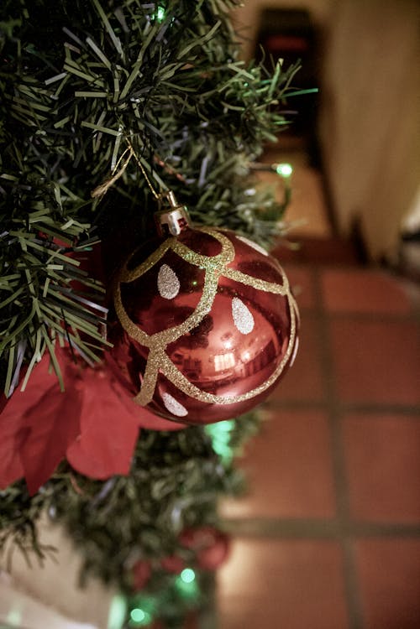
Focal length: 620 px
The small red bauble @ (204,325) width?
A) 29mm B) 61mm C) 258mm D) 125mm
B
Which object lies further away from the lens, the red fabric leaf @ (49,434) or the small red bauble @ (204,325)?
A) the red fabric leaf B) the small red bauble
A
